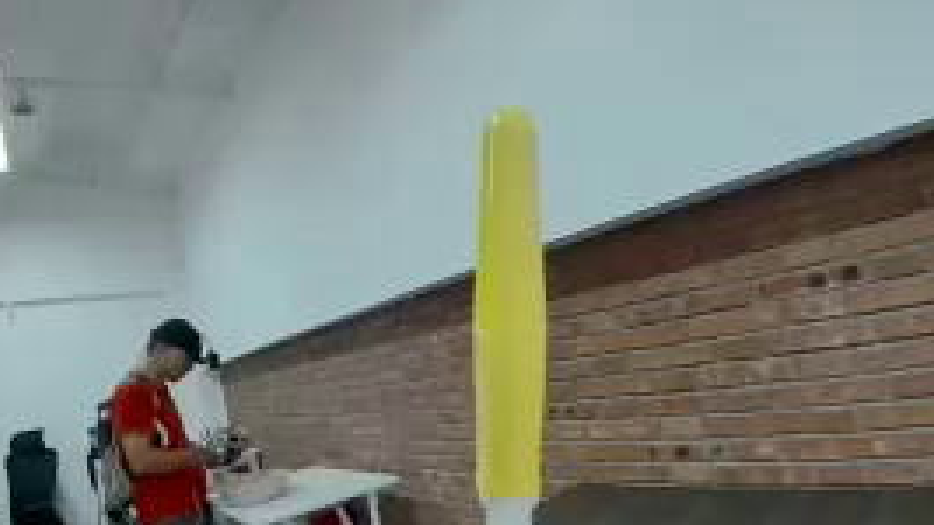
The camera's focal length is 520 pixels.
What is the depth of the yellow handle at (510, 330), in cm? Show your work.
Actual size ≈ 8.1 cm
Endpoints: (510, 110), (510, 495)
Size in the image = 495 - 110 = 385 px
Depth = focal length × actual size / size in the image = 520 × 8.1 / 385 = 10.9 cm
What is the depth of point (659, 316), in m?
1.27
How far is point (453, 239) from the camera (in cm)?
156.2
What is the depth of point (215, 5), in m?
2.21
